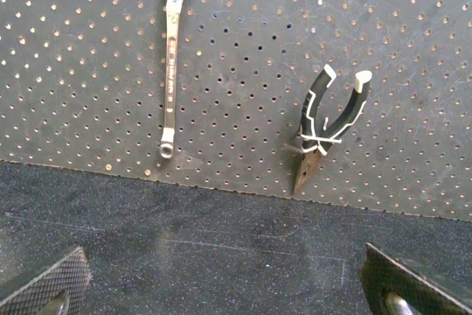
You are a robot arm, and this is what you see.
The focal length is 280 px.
> Along the viewing direction, how far away is the pegboard seen at [54, 62]?
(A) 16.3cm
(B) 63.8cm
(C) 32.3cm
(D) 126.2cm
(C) 32.3cm
> distance left right from fingers to the silver wrench seen at [169, 136]?
(A) right 6.7cm
(B) left 6.7cm
(B) left 6.7cm
> Exercise: find the lateral displacement from the fingertips to the pliers seen at [319, 141].
(A) left 10.7cm
(B) right 10.7cm
(B) right 10.7cm
> Should you shift left or right to be lined up with the pegboard seen at [54, 62]?
(A) right
(B) left
(B) left
> How far from the camera would you say the pliers seen at [319, 141] is?
(A) 19.3cm
(B) 31.4cm
(B) 31.4cm
